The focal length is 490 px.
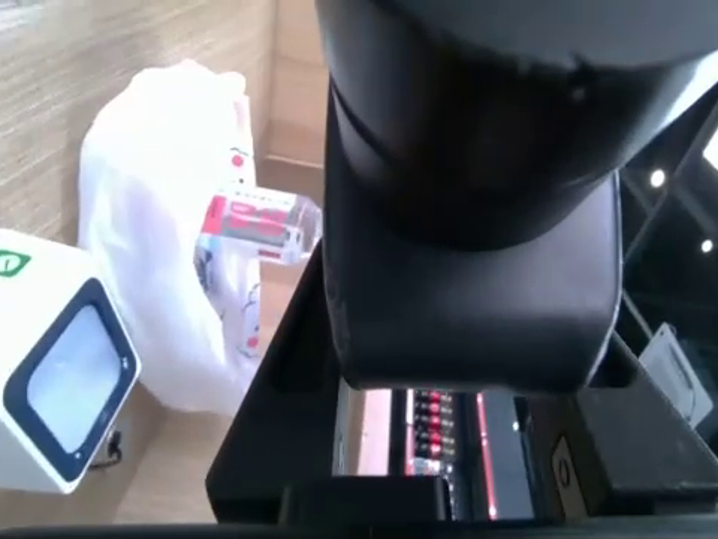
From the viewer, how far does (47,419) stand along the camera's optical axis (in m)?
0.25

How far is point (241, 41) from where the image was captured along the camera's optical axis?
66.9 cm

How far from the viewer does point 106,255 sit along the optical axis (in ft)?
1.13

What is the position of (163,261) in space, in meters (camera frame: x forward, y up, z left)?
(0.354, 0.006, 0.137)

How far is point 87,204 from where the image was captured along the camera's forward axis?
1.087 ft

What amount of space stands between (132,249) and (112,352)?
74 millimetres

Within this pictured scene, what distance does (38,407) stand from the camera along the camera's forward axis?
24.5cm

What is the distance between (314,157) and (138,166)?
598 millimetres

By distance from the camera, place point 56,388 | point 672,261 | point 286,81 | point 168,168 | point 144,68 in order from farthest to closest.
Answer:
1. point 672,261
2. point 286,81
3. point 144,68
4. point 168,168
5. point 56,388

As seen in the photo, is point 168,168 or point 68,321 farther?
point 168,168

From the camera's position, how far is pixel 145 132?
0.33 metres

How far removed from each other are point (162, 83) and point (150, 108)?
2.9 centimetres

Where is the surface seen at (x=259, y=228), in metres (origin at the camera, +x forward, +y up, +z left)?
(0.372, 0.031, 0.073)

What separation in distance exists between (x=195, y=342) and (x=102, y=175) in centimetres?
15.8

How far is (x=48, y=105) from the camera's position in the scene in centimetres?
30.6

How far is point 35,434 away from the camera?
0.24 meters

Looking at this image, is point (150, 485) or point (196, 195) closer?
point (196, 195)

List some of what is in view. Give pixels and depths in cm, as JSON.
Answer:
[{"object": "scanner", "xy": [21, 367], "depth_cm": 23.0}]
